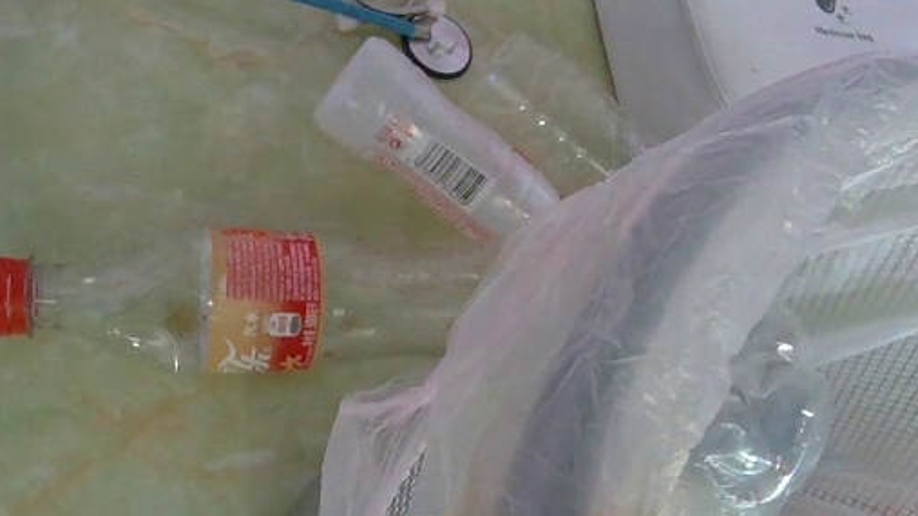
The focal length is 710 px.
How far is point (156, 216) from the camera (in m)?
0.337
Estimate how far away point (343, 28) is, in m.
0.412
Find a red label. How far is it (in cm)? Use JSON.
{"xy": [265, 270], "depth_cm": 29.3}
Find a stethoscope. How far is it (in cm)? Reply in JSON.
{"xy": [433, 42], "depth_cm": 42.8}
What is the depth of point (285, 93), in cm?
38.7
